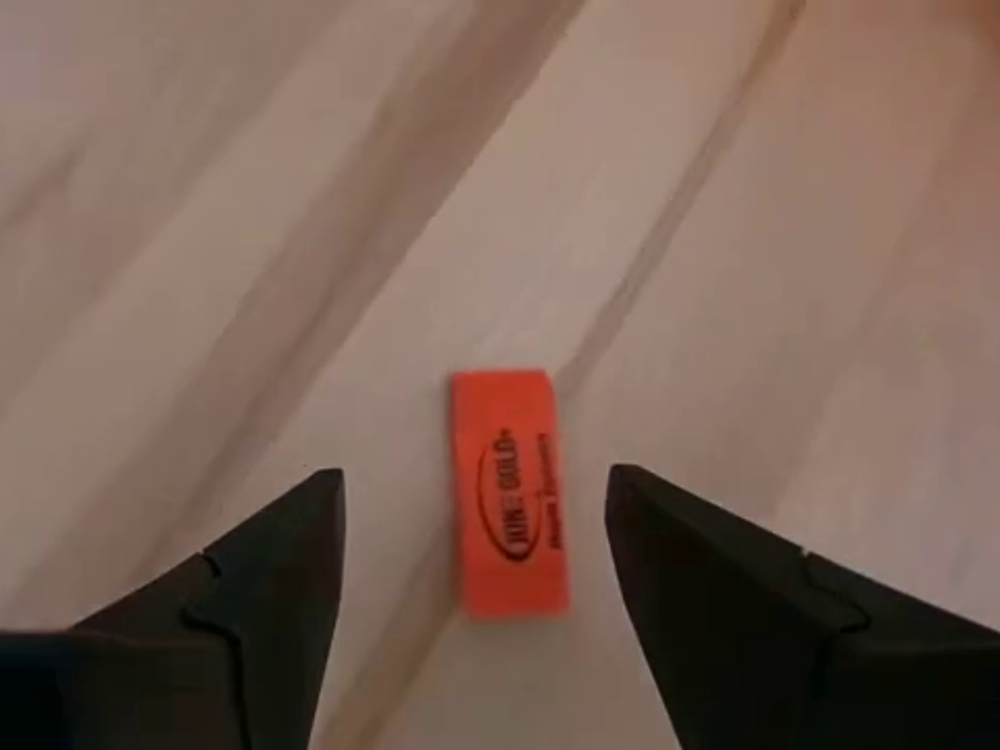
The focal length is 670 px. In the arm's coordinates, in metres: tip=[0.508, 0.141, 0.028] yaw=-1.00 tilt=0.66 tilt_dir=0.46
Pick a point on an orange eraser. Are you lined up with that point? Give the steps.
Orange eraser: pixel (505, 494)
Where the gripper would land if lowered straight down: (455, 506)
Error right in the image ≈ 0.010 m
Error up in the image ≈ 0.003 m
Image right, in the arm's axes = (cos(yaw), sin(yaw)) = (cos(-1.00), sin(-1.00)) = (0.540, -0.841)
Image up, in the arm's axes = (-sin(yaw), cos(yaw)) = (0.841, 0.540)
Move = error right × image right + error up × image up = 0.010 × (0.540, -0.841) + 0.003 × (0.841, 0.540) = (0.008, -0.007) m
Goal = tip + move = (0.508, 0.141) + (0.008, -0.007) = (0.516, 0.134) m
Length of the move = √(0.008² + (-0.007)²) = 0.011 m
Lined up (within 0.02 m)? 0.011 < 0.02, so yes
